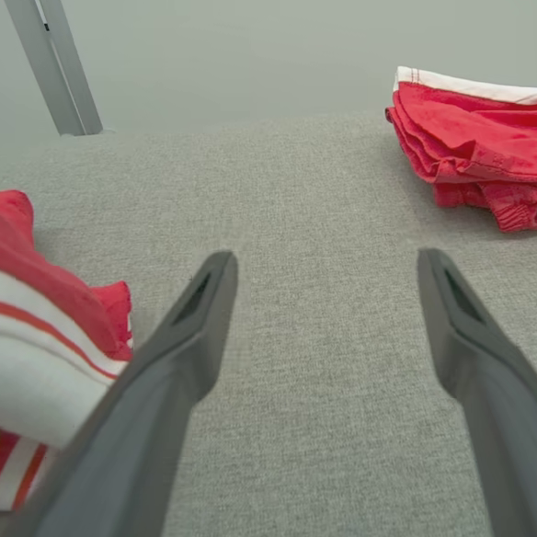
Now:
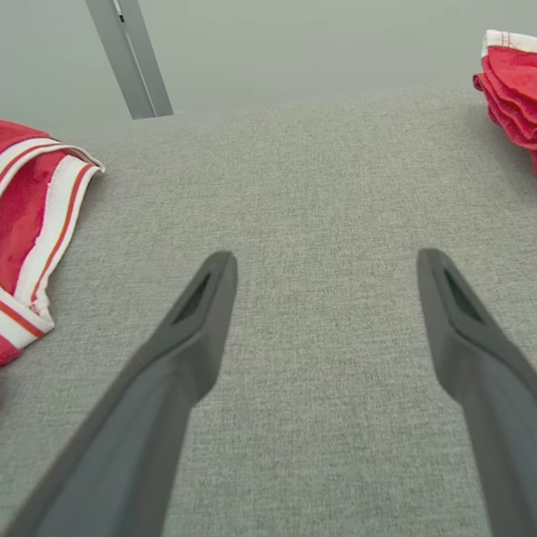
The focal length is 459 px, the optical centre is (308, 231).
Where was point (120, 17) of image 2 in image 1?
[45, 26]
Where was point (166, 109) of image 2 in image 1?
[96, 127]
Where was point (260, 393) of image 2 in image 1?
hidden
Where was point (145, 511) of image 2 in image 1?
on the gripper
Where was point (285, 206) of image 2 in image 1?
[198, 233]
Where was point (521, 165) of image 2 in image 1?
[426, 196]
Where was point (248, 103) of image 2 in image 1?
[181, 121]
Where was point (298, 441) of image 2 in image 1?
[191, 475]
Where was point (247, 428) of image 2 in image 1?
hidden
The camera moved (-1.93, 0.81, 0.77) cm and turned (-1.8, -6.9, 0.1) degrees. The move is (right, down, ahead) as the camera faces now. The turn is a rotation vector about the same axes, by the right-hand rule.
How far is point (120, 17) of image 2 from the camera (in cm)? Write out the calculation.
Match in image 1: (45, 26)
Lens distortion: small
Without the rotation = (45, 26) rotated by (1.8, 6.9, -0.1) degrees = (111, 22)
Parallax in x = 111 − 120 = -9 px, too small to triangulate
Depth ≈ 69.6 cm
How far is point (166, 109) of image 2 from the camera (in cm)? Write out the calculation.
Match in image 1: (96, 127)
Lens distortion: small
Without the rotation = (96, 127) rotated by (1.8, 6.9, -0.1) degrees = (158, 117)
Parallax in x = 158 − 166 = -8 px, too small to triangulate
Depth ≈ 79.1 cm
